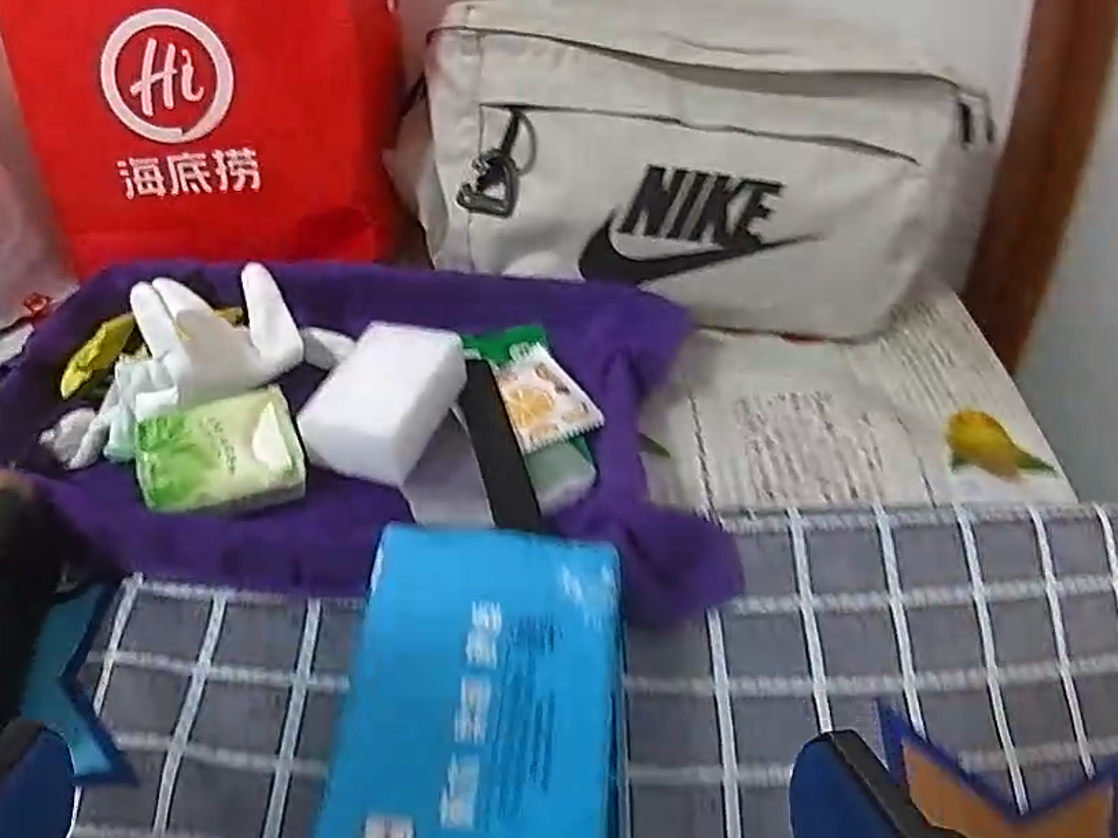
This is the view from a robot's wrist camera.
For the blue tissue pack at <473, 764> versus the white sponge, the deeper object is the white sponge.
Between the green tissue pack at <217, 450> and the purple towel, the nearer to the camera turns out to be the green tissue pack.
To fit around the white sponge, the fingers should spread 5.8 cm.
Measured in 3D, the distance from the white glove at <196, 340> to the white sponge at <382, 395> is 9.7 cm.
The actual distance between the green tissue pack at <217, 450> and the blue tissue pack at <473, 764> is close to 20.3 cm.
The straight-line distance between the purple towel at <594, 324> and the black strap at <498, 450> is 10.6 cm.
